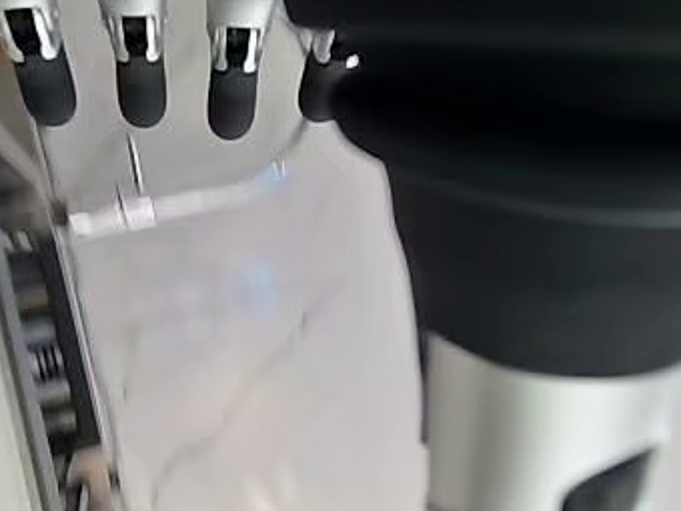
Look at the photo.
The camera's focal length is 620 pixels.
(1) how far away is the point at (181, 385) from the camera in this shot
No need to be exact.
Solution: 757 millimetres
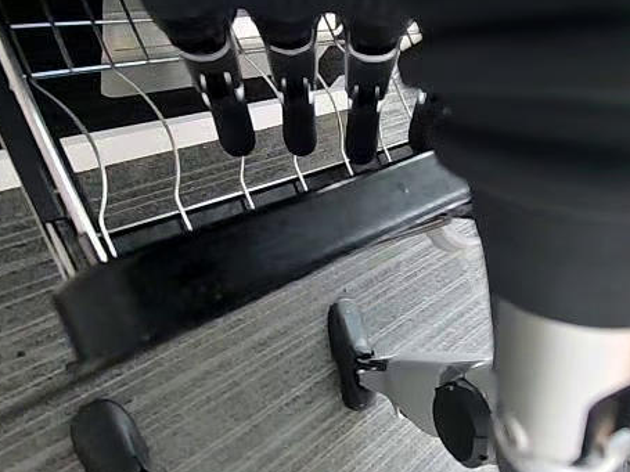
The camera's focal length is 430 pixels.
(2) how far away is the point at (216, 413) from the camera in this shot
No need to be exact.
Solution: 663 millimetres
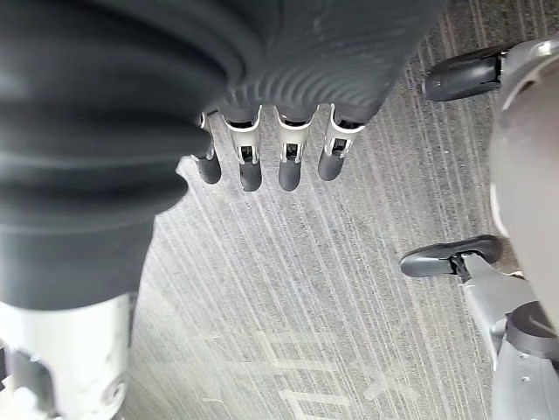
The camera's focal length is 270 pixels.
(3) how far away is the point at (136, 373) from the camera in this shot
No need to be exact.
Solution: 1572 millimetres
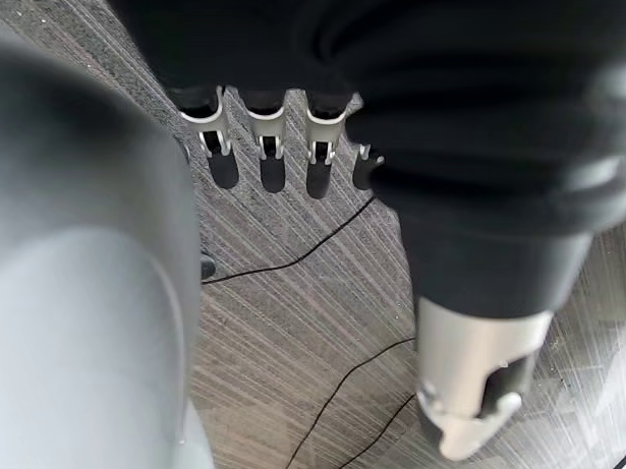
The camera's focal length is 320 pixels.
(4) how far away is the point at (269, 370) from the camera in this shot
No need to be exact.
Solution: 829 millimetres
